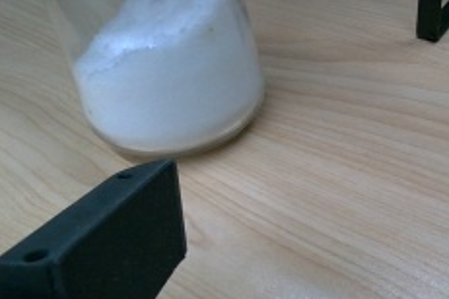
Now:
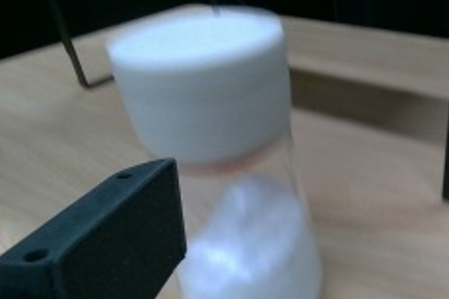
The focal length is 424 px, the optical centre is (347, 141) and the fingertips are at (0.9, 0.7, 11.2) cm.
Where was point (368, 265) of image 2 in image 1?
[323, 90]
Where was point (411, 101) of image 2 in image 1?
out of view
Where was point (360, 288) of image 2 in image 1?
[311, 109]
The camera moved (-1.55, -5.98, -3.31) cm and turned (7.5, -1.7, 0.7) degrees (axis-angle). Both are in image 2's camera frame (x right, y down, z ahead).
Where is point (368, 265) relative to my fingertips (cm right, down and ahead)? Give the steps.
Same point in image 1: (323, 90)
Lens distortion: small
Corrected for the turn = (323, 90) rotated by (-7.5, 1.7, -0.7) degrees = (335, 146)
Shift in y = 146 - 265 = -119 px
Pixels from centre = 146 - 141 = 5 px
Depth = (focal length * move down - pixels from centre * move ahead) / shift = (424 * (-5.98) - 5 * (-3.31)) / (-119) = (-2535.52 - (-16.55)) / (-119) = -2518.97 / (-119) = 21.2 cm
Right of the camera = (x - centre x) * depth / focal length = (368 - 347) * 21.2 / 424 = 1.1 cm
Down from the camera = (y - centre y) * depth / focal length = (265 - 141) * 21.2 / 424 = 6.2 cm
From the fingertips = (right, down, depth) - fingertips = (1.1, 6.2, 21.2) - (0.9, 0.7, 11.2) = (0.2, 5.5, 10.0) cm
Between the fingers? no
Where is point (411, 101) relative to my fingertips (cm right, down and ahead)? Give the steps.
Same point in image 1: out of view, so can't triangulate
Estimated depth ≈ 36.7 cm
Right of the camera = (x - centre x) * depth / focal length = (411 - 347) * 36.7 / 424 = 5.5 cm
Down from the camera = (y - centre y) * depth / focal length = (101 - 141) * 36.7 / 424 = -3.5 cm
From the fingertips = (right, down, depth) - fingertips = (5.5, -3.5, 36.7) - (0.9, 0.7, 11.2) = (4.6, -4.2, 25.5) cm
Between the fingers? no
